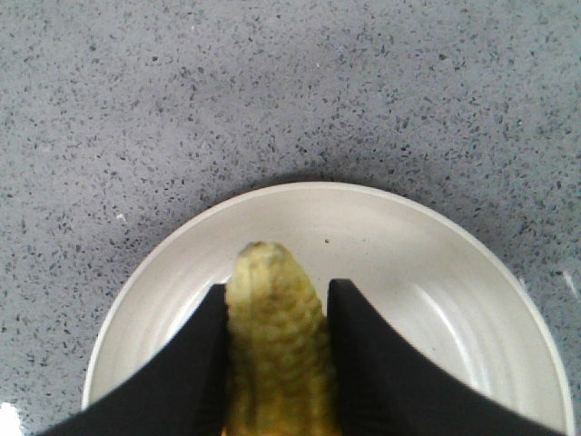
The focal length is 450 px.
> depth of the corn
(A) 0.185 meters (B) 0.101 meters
B
